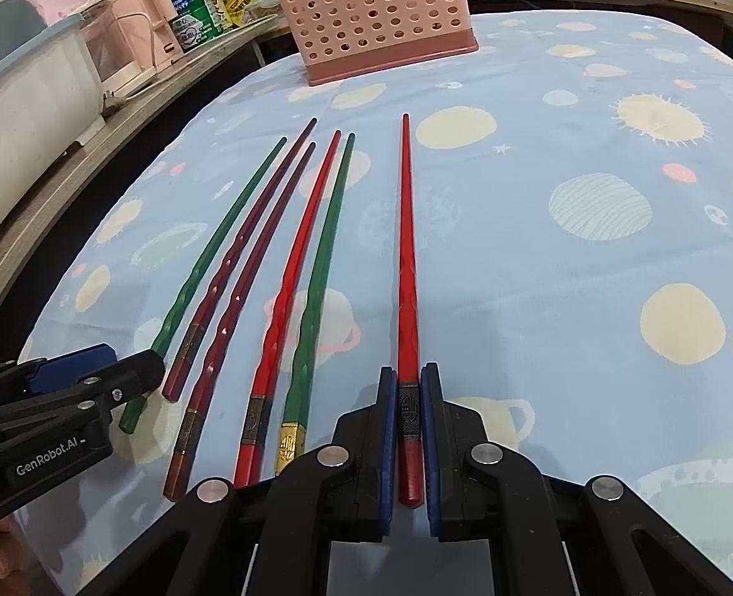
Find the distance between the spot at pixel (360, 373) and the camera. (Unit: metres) about 0.140 m
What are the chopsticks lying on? A light blue patterned tablecloth
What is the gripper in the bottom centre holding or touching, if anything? Its jaws are closed around the handle end of a bright red chopstick.
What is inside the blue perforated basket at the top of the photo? The perforated basket is pink, not blue, and its inside isn't visible.
